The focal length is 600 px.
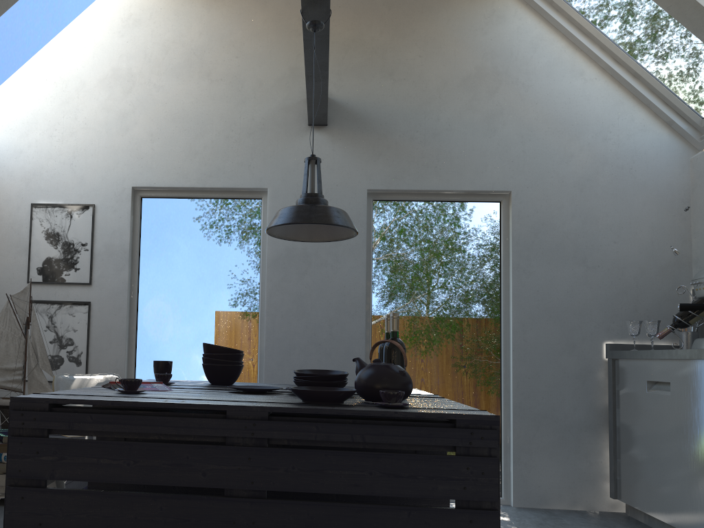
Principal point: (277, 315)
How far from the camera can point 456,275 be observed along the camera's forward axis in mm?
4181

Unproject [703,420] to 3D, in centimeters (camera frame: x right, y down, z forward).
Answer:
(212, 52, 300)

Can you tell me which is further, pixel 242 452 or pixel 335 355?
pixel 335 355

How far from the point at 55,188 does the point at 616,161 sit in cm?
392

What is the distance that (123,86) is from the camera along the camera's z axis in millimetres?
4372

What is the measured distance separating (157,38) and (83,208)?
1.36 meters

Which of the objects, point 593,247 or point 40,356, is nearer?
point 40,356

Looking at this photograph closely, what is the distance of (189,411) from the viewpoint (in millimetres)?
1917

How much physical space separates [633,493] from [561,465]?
0.44 m

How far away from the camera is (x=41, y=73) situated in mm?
4425

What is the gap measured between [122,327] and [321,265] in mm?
1470

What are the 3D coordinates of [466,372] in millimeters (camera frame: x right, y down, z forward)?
(1292, 396, 4129)

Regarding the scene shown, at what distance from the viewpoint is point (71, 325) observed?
427 centimetres

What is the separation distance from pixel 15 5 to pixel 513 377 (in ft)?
36.9

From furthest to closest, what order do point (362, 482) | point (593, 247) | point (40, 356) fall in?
1. point (593, 247)
2. point (40, 356)
3. point (362, 482)

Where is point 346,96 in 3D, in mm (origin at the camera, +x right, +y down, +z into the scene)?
(505, -1545, 4247)

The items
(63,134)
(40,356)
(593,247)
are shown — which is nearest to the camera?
(40,356)

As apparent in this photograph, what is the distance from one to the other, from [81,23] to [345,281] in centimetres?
271

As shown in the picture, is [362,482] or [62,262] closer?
[362,482]

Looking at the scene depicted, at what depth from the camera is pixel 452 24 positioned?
4228 mm

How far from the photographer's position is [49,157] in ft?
14.4

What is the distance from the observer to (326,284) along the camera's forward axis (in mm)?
4169

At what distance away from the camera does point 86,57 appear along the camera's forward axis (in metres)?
4.41
